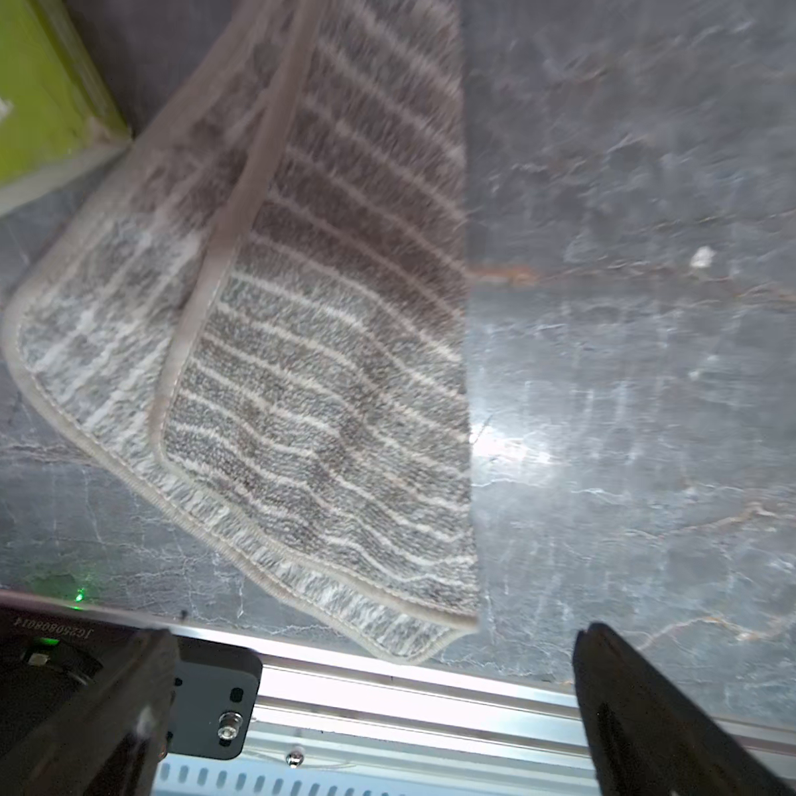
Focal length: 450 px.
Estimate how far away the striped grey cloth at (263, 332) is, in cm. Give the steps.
Physical size ≈ 16.8 cm
Edges: (4, 340), (463, 326)
Size in the image = √((463 − 4)² + (340 − 326)²) = 459 px
Distance = focal length × physical size / size in the image = 450 × 16.8 / 459 = 16.5 cm
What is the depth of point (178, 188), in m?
0.15
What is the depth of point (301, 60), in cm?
13.4
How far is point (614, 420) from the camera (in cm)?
18.6
